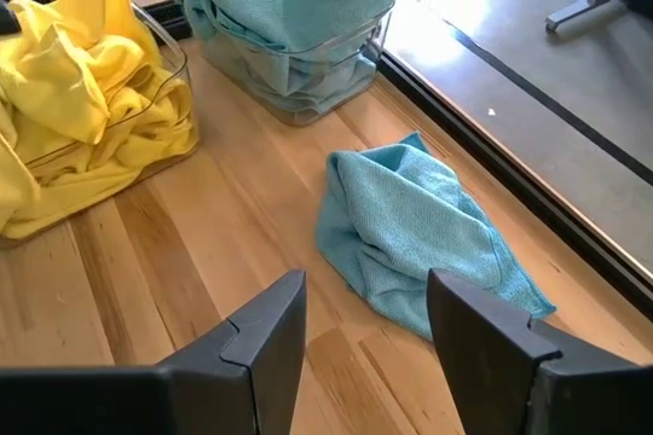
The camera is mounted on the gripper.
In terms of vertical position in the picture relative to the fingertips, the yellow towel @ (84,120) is further up.
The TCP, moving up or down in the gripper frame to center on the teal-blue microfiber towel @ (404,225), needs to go 2.9 in down.
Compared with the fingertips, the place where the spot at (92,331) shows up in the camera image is lower.
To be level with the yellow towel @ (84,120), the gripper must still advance 8.6 in.
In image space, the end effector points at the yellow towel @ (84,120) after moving up.
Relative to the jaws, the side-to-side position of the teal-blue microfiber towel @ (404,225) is 2.0 in to the right.
